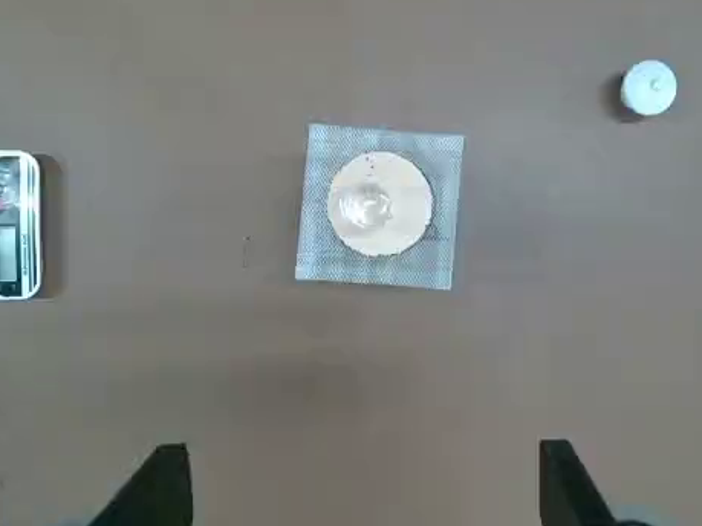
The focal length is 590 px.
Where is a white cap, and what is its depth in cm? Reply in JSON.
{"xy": [650, 81], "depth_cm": 56.0}
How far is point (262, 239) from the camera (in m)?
0.605
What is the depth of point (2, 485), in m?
0.612
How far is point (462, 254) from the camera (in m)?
0.604
